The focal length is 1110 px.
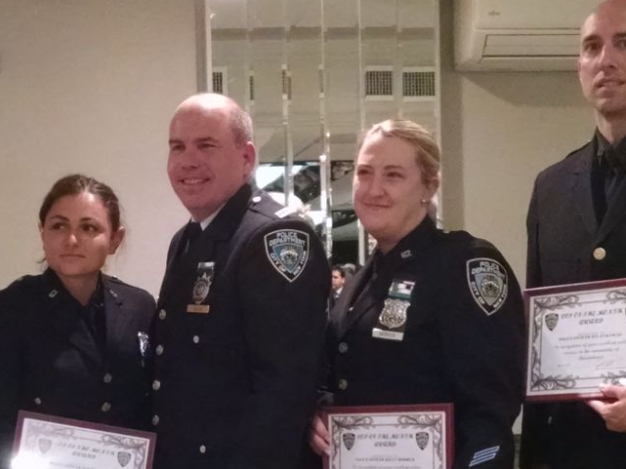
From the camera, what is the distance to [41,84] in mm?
3382

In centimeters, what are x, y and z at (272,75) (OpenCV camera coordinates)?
(-13, -48, 345)

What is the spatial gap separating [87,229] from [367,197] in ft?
1.88

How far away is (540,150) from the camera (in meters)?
3.64

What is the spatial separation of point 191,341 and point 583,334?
0.73 m

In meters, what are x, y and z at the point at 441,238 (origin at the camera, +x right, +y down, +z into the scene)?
(0.24, 0.01, 2.21)

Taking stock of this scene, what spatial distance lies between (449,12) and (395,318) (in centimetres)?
168

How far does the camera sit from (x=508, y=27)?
3412 mm

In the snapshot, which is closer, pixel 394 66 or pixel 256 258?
pixel 256 258

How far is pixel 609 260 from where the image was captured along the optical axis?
84.9 inches

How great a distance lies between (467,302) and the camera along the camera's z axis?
2.13 metres

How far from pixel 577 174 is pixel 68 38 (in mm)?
1731

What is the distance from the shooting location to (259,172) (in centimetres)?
344

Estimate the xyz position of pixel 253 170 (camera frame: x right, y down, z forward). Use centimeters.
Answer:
(-13, -13, 231)

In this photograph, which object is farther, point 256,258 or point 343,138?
point 343,138

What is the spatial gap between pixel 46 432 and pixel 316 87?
5.45 ft

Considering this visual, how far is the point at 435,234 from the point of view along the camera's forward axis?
2227 mm

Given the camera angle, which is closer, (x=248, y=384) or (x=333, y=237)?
(x=248, y=384)

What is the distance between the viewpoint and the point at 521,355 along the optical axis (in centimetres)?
216

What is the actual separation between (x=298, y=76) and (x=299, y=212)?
1266mm

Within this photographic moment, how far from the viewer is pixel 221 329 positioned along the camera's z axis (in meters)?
2.14
